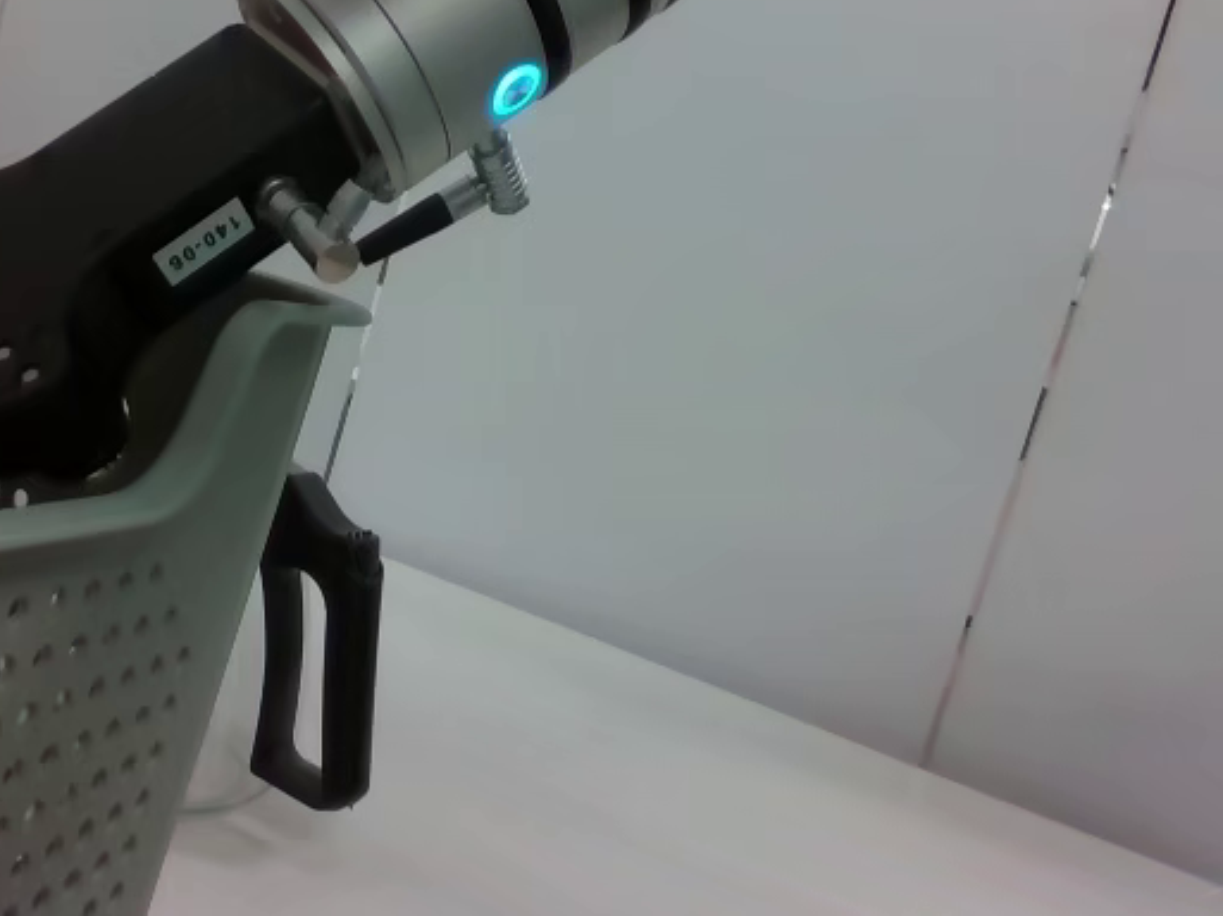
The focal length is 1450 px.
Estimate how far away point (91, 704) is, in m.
0.26
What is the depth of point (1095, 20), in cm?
78.3
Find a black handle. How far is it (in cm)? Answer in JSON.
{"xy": [313, 540], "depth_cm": 47.6}
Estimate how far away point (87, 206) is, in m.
0.29
